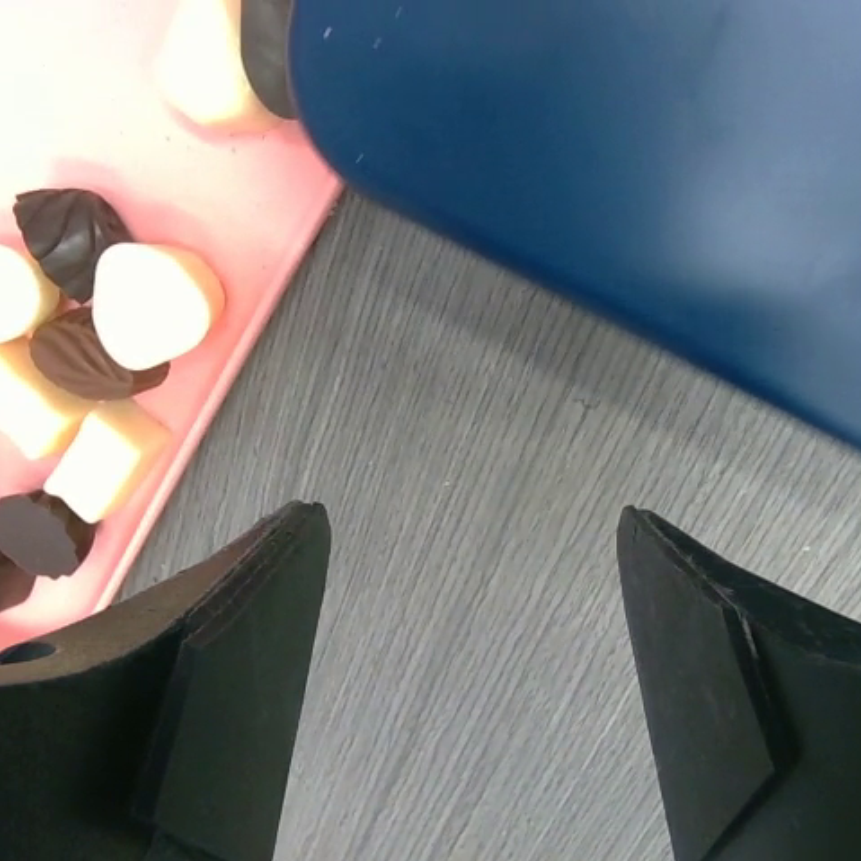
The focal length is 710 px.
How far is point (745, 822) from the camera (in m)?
0.082
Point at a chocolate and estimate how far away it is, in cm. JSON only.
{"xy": [67, 225], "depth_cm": 17.3}
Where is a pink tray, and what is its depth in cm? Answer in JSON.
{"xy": [36, 97], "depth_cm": 18.3}
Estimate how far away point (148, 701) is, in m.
0.070
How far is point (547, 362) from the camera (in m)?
0.190
